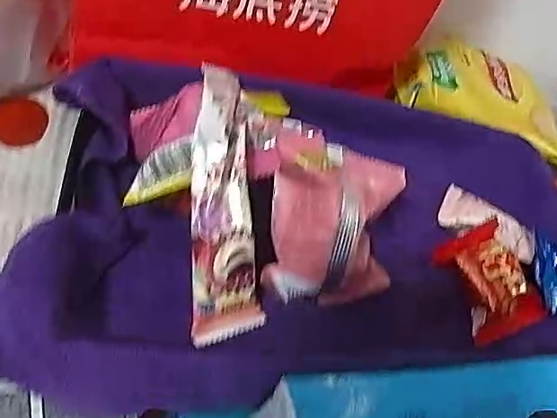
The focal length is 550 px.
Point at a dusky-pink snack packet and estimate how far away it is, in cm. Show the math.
Position in the image: (223, 235)
Endpoints: (224, 69), (228, 338)
Span in the image = √((228 - 224)² + (338 - 69)²) = 269 px
Real span ≈ 12.5 cm
Depth = focal length · real span / span in the image = 550 · 12.5 / 269 = 25.6 cm
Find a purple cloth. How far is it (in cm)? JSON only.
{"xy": [88, 316], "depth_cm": 22.8}
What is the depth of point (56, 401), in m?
0.204
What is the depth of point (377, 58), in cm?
35.2
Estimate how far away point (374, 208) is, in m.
0.266
